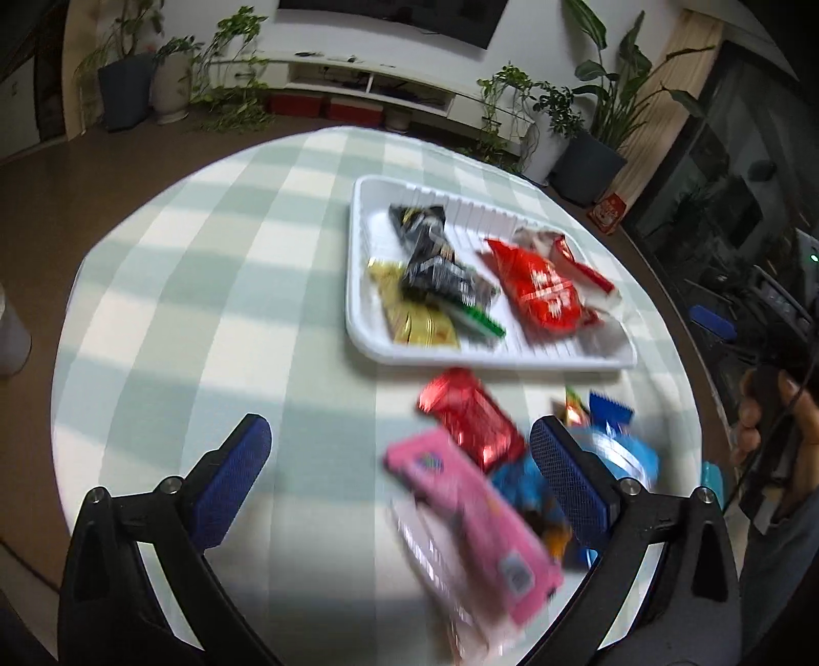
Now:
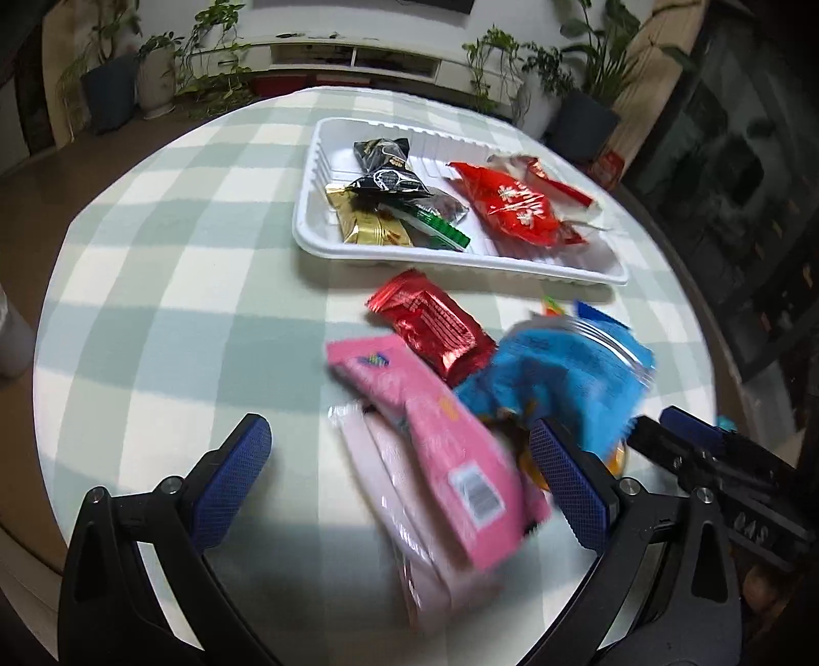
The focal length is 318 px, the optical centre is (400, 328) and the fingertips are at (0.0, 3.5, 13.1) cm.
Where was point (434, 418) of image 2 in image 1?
[483, 514]
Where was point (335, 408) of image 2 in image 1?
[392, 502]
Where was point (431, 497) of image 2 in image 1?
[475, 574]
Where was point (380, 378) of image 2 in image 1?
[438, 480]
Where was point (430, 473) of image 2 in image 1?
[481, 561]
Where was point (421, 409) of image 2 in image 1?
[472, 507]
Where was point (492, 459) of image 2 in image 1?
[526, 546]
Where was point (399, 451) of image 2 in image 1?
[448, 538]
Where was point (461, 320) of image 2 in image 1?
[500, 421]
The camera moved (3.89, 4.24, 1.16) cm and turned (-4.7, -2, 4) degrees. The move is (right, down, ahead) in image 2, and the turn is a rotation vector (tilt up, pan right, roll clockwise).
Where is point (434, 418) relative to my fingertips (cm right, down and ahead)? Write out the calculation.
Match in image 1: (483, 514)
Lens distortion: too large to triangulate
Depth ≈ 12.9 cm
Right of the camera ≈ 1.5 cm
Down from the camera ≈ 3.8 cm
From the fingertips = (right, down, depth) - fingertips = (1.5, 3.8, 12.9) - (0.0, 3.5, 13.1) = (1.5, 0.3, -0.2) cm
Between the fingers? yes
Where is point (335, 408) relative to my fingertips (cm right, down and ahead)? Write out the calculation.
Match in image 1: (392, 502)
Lens distortion: large, but it mostly cancels out here
Corrected for the turn = (392, 502) rotated by (4.7, 2, -4) degrees = (414, 469)
Shift in x = 414 - 335 = 79 px
Pixels from centre = 414 - 400 = 14 px
Depth = (focal length × move right - pixels from centre × move ahead) / shift = (318 × 3.89 - 14 × 1.16) / 79 = (1237.02 - 16.24) / 79 = 1220.78 / 79 = 15.5 cm
Right of the camera = (x - centre x) × depth / focal length = (335 - 400) × 15.5 / 318 = -3.2 cm
Down from the camera = (y - centre y) × depth / focal length = (408 - 328) × 15.5 / 318 = 3.9 cm
From the fingertips = (right, down, depth) - fingertips = (-3.2, 3.9, 15.5) - (0.0, 3.5, 13.1) = (-3.2, 0.4, 2.4) cm
Between the fingers? no
